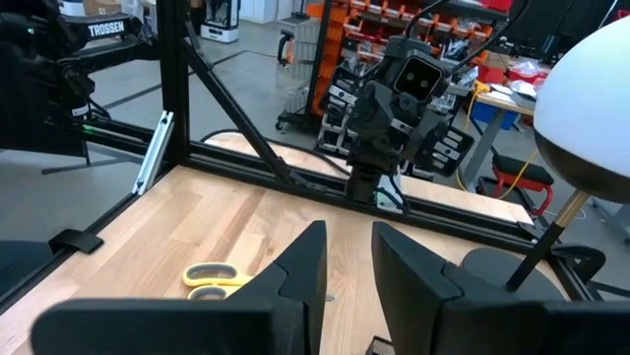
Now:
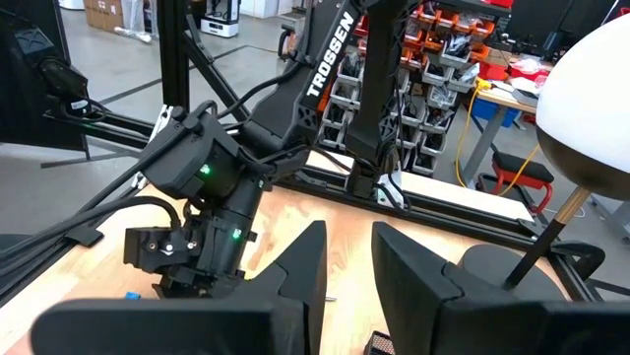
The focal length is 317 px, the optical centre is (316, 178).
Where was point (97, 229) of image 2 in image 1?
[98, 235]
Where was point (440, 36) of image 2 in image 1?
[439, 40]
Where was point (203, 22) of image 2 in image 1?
[202, 27]
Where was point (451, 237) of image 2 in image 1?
[451, 240]
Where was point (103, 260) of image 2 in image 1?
[103, 267]
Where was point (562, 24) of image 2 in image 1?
[560, 27]
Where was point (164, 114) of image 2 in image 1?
[164, 120]
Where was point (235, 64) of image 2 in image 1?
[235, 69]
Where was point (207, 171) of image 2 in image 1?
moved
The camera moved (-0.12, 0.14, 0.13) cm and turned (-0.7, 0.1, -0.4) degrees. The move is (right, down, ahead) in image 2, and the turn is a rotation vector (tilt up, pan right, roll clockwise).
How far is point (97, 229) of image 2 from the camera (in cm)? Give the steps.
In image 1: (98, 235)
Lens distortion: small
Corrected for the turn = (98, 235) rotated by (0.7, -0.1, 0.4) degrees = (97, 230)
Shift in y = 230 - 229 = 1 px, too small to triangulate
Depth: about 43.0 cm
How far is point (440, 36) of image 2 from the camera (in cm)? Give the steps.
In image 1: (439, 40)
Lens distortion: small
Corrected for the turn = (439, 40) rotated by (0.7, -0.1, 0.4) degrees = (440, 36)
Shift in x = 440 - 440 = 0 px, too small to triangulate
Depth: about 182.6 cm
